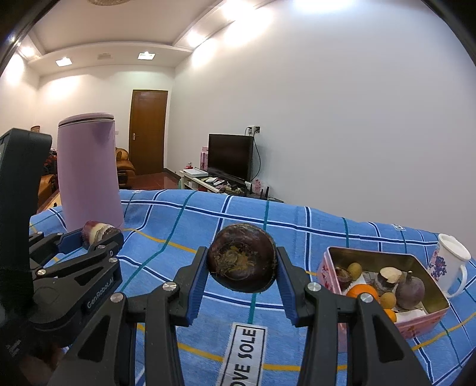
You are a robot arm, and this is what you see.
1. How far away does the purple round fruit at pixel [242, 260] sit from the point where this was shot? (in cm) Roughly is fine.
10 cm.
2. The purple round fruit at pixel [242, 260] less wide than 7 cm? Return a boolean.
True
